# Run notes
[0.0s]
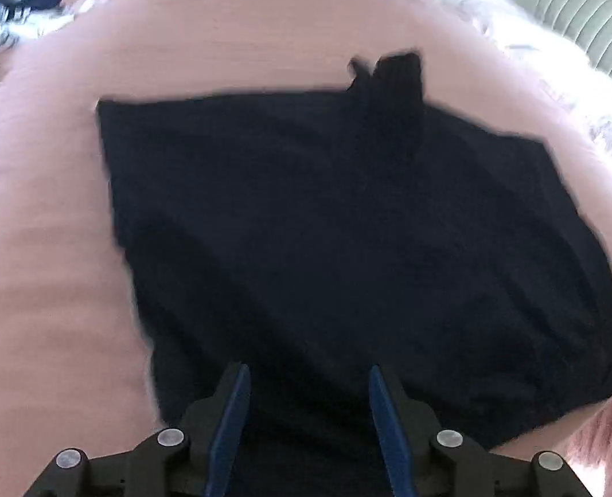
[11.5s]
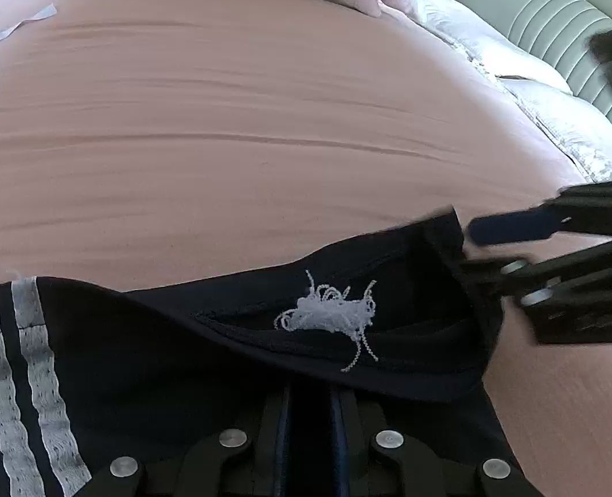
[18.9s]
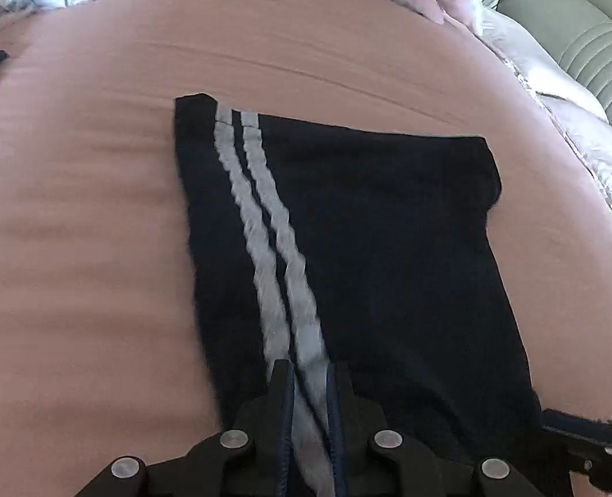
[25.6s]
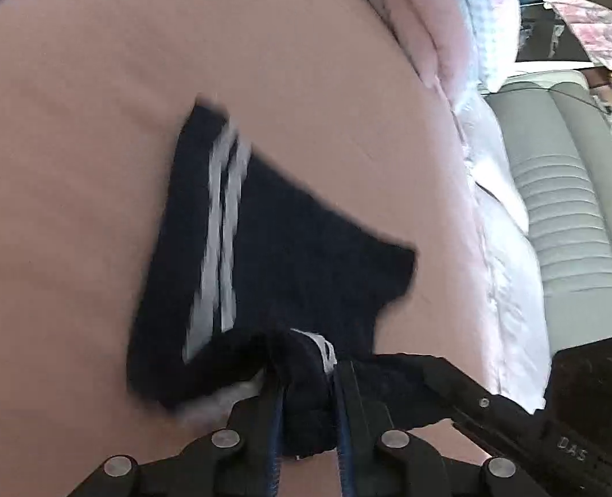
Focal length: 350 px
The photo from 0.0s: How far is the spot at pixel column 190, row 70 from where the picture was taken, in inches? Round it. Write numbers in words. Eleven inches.
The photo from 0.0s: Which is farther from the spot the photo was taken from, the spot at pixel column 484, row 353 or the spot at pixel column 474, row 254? The spot at pixel column 474, row 254.
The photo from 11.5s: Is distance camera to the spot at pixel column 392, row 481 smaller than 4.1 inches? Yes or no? Yes.
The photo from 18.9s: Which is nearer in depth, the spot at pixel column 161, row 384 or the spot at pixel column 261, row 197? The spot at pixel column 161, row 384.
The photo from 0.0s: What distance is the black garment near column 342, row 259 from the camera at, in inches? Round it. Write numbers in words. Seven inches.
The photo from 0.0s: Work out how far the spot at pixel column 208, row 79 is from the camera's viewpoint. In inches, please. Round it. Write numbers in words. Ten inches.
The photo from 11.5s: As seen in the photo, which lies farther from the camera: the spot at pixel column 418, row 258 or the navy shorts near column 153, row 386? The spot at pixel column 418, row 258.
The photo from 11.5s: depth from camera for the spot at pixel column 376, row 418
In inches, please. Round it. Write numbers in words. Three inches.
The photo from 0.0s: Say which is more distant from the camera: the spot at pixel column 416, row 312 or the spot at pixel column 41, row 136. The spot at pixel column 41, row 136.
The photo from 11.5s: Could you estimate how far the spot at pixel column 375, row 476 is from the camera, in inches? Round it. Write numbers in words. Three inches.
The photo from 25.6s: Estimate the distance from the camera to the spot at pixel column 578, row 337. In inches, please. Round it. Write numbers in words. Thirty-six inches.
